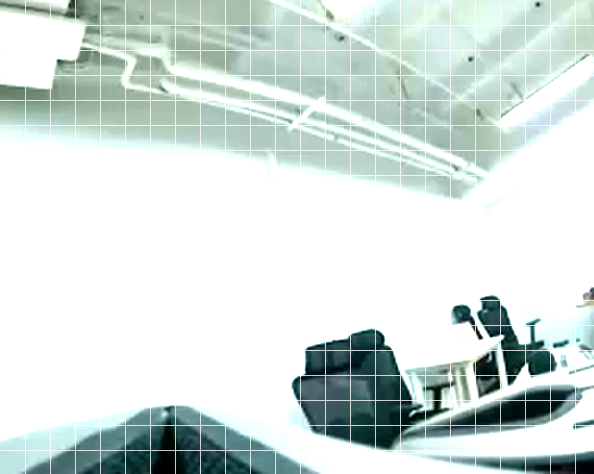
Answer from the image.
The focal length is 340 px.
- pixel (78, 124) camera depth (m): 1.6
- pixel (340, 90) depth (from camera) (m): 3.2
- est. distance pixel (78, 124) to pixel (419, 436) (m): 2.1
